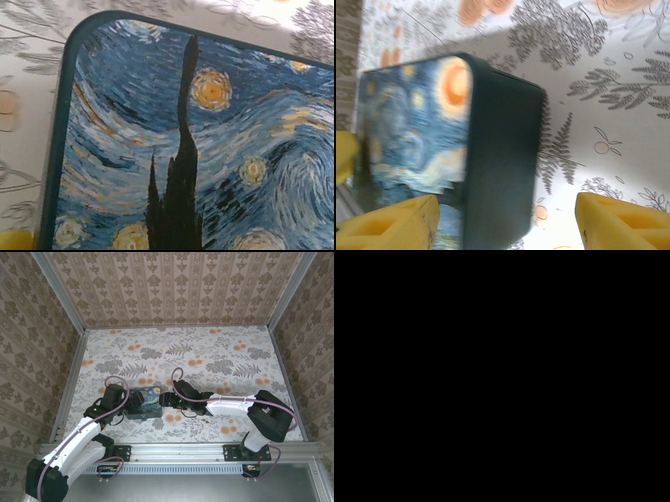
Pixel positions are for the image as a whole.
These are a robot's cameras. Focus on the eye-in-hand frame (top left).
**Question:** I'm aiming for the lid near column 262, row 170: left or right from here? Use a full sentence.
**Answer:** Relative to my fingers, the lid near column 262, row 170 is on my right.

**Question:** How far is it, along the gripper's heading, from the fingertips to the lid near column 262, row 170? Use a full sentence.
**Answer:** Along where the gripper points, the separation between its tips and the lid near column 262, row 170 is 1.6 cm.

